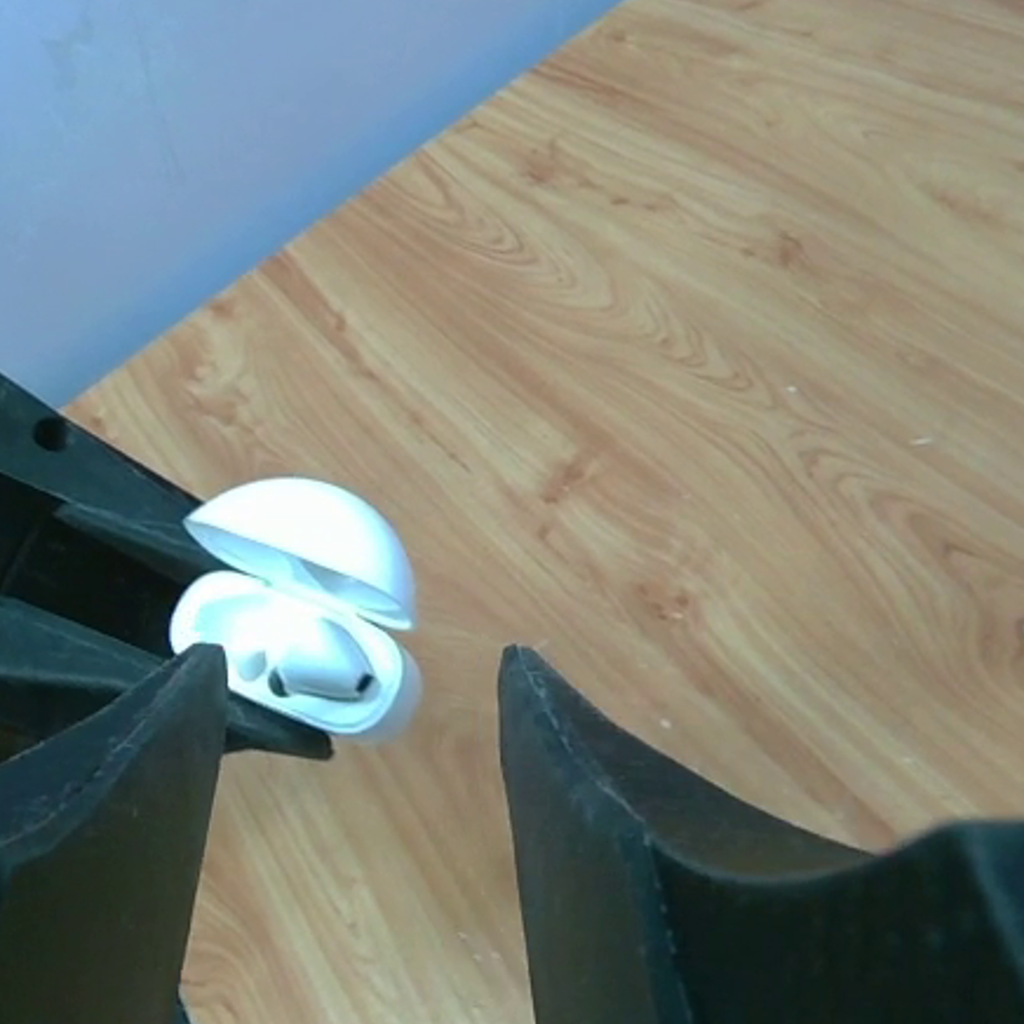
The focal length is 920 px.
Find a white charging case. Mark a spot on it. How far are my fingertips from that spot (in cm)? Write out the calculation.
Where the fingertips would meet: pixel (359, 671), depth ~ 14.9 cm
White charging case: pixel (308, 550), depth ~ 15.6 cm
Forward = object depth - fingertip depth = 15.6 - 14.9 = 0.7 cm
Right of the fingertips ~ -0.9 cm
Down from the fingertips ~ -2.0 cm
Total distance = sqrt(forward**2 + right**2 + down**2) = sqrt(0.7**2 + (-0.9)**2 + (-2.0)**2) = 2.3 cm
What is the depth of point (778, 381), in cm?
45.2
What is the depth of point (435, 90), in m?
0.678
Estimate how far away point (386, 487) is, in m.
0.506
